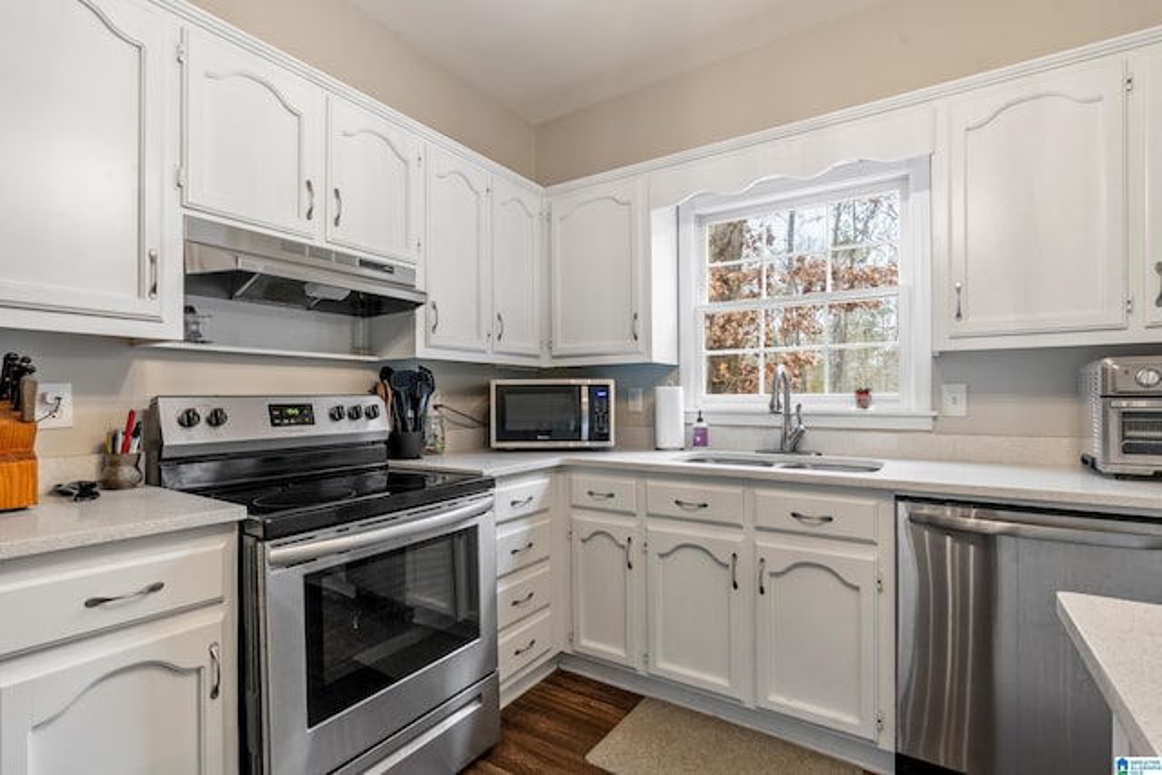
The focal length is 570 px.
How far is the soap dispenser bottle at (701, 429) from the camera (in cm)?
266.0
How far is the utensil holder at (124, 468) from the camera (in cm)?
156.4
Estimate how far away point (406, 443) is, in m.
2.318
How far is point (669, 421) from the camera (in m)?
2.662
